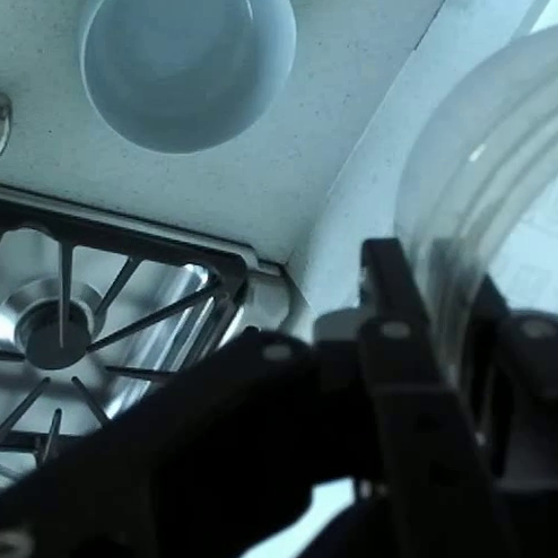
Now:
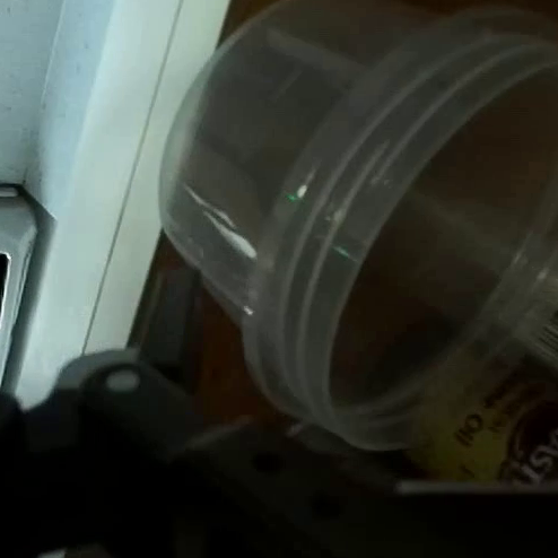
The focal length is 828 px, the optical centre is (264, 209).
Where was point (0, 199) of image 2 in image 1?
[266, 275]
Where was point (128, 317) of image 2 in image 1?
out of view
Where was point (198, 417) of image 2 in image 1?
on the gripper
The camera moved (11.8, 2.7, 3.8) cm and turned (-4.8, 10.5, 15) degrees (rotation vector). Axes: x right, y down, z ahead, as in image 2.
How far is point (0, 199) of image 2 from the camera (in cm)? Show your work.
Match in image 1: (266, 275)
Lens distortion: small
Corrected for the turn = (266, 275) rotated by (4.8, -10.5, -15) degrees = (123, 224)
Disparity in x = 123 − 0 = 123 px
Pixels from centre = 123 − 264 = -141 px
Depth = (focal length × move right − pixels from centre × move ahead) / disparity = (828 × 11.8 − (-141) × 3.8) / 123 = (9770.4 − (-535.8)) / 123 = 10306.2 / 123 = 83.8 cm
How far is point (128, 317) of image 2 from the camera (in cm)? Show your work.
Match in image 1: out of view, so can't triangulate
Depth ≈ 24.9 cm
